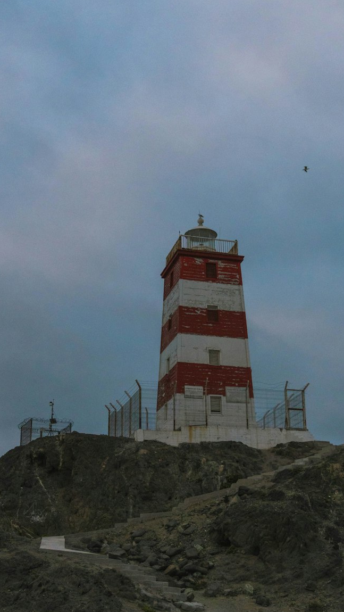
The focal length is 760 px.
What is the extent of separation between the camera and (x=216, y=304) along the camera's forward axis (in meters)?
42.6

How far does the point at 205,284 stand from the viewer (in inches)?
1696

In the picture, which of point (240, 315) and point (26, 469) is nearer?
point (26, 469)

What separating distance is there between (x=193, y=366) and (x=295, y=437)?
21.4 ft

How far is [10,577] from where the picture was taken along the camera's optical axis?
71.9 feet

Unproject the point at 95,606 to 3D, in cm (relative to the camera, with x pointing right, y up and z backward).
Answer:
(-193, -767, -1985)

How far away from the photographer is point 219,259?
44206 millimetres

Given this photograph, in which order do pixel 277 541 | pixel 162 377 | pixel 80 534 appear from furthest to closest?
1. pixel 162 377
2. pixel 80 534
3. pixel 277 541

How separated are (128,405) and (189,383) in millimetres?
4144

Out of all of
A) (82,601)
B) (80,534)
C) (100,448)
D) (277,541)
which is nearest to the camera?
(82,601)

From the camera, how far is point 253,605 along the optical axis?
22.5 metres

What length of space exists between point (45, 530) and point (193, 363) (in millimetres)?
11899

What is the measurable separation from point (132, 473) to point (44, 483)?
162 inches

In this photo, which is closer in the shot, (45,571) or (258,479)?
(45,571)

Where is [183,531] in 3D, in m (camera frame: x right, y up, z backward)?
(0.44, -8.27, -28.26)

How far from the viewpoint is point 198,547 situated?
26506mm

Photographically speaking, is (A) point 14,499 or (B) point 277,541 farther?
(A) point 14,499

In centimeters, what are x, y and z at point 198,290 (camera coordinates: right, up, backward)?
(147, 83, -4285)

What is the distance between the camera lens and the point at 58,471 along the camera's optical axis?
1405 inches

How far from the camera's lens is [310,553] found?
80.6ft

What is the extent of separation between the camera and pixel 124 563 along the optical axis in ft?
84.1

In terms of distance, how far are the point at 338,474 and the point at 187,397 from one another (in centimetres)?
1163

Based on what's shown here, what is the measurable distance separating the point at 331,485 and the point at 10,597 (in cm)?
1336
